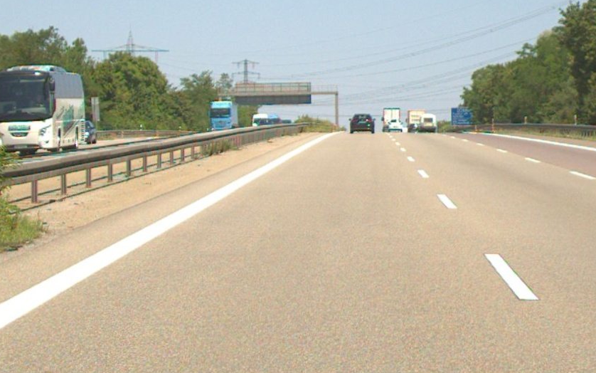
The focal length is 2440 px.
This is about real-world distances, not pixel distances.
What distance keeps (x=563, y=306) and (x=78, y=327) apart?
3991 mm

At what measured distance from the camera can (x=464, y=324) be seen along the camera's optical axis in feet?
56.0

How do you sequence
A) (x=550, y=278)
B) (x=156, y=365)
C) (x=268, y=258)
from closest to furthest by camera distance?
(x=156, y=365), (x=550, y=278), (x=268, y=258)

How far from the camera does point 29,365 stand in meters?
14.4

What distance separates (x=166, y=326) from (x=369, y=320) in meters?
1.54

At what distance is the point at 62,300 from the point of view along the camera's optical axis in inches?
741

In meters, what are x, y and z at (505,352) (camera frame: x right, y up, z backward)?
(1.29, -1.02, -15.17)

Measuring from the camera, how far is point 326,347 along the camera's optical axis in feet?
50.7

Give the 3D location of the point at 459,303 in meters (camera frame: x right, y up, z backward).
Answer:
(1.25, -0.91, -19.00)

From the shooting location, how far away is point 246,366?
47.3 feet

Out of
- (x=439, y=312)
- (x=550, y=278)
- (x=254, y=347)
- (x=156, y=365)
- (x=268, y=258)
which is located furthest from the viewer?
(x=268, y=258)

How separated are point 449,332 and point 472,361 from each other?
1792 mm

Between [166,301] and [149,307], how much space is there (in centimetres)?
76

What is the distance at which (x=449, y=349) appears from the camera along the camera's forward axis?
15.4m

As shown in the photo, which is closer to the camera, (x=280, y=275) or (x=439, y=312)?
(x=439, y=312)

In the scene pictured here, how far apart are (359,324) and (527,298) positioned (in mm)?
2795

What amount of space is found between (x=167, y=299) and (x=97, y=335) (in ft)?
10.6

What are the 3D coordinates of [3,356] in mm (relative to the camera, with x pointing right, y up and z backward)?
(-1769, -1015, -14735)

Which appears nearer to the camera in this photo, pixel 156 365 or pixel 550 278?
pixel 156 365

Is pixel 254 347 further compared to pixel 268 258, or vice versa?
pixel 268 258

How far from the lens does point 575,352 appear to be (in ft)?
49.8

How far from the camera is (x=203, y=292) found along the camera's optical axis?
19907mm

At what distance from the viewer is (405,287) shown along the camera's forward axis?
66.7 ft
